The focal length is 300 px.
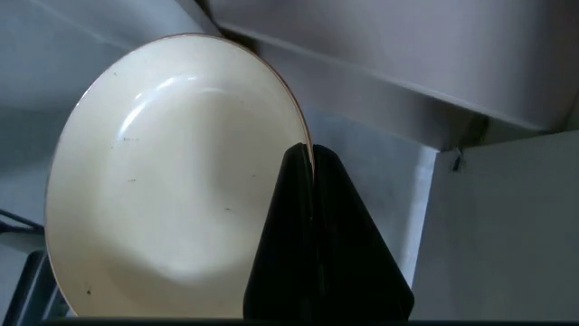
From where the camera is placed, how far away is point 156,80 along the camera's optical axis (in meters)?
0.183

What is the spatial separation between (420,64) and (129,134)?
297 millimetres

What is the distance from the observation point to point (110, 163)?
0.191 metres

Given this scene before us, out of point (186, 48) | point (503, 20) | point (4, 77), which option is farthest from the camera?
point (4, 77)

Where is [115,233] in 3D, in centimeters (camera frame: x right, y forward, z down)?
(-11.2, 18.6, 4.6)

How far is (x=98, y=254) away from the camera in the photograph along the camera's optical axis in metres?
0.177

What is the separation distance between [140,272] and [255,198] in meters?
0.086

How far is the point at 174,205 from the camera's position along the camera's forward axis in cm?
19.2

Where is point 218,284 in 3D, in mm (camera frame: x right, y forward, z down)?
(-42, 174, 74)

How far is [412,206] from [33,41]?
0.852 metres

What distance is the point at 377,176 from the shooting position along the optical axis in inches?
27.42

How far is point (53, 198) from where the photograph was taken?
169 mm

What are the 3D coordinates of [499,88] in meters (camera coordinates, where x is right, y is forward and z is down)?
(0.226, 0.311, -0.078)

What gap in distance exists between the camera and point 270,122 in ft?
0.550

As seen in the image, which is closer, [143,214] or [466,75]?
[143,214]

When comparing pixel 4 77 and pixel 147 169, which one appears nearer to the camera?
pixel 147 169

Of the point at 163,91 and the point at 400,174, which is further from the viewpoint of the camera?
the point at 400,174

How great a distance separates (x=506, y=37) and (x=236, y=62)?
0.307 m

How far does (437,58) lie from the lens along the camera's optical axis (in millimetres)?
321

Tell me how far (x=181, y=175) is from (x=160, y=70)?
0.067m

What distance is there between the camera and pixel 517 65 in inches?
12.05

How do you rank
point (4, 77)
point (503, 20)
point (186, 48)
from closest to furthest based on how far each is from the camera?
1. point (186, 48)
2. point (503, 20)
3. point (4, 77)
